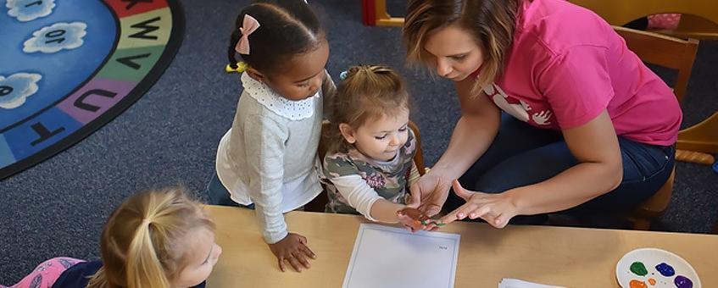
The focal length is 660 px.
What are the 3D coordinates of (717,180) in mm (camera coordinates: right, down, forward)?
(962, 97, 1776)

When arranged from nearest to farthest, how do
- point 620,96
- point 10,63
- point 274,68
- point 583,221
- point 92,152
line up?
point 274,68 < point 620,96 < point 583,221 < point 92,152 < point 10,63

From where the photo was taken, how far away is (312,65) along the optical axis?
1046 mm

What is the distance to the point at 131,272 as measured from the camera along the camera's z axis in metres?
0.86

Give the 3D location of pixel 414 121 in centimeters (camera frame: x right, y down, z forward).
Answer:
(17, -7, 204)

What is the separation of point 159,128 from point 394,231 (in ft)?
4.13

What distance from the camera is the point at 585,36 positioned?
3.61ft

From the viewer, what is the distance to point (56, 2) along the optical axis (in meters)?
2.79

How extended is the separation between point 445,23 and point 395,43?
1387 mm

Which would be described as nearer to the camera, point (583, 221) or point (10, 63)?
point (583, 221)

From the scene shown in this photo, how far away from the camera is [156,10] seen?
2697 millimetres

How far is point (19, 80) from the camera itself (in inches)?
93.3

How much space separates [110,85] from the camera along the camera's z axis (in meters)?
2.31

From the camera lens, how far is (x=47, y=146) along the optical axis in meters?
2.08

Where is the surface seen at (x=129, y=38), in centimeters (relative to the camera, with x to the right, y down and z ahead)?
(-88, -41, 255)

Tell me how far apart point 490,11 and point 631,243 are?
16.8 inches

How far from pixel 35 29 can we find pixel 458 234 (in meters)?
2.20

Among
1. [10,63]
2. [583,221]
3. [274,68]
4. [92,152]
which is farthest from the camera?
[10,63]

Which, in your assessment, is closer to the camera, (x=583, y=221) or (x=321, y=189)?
(x=321, y=189)

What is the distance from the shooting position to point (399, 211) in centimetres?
110

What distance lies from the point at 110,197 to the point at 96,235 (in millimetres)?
148

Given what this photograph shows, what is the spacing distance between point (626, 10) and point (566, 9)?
63 centimetres

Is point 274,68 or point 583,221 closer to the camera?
point 274,68
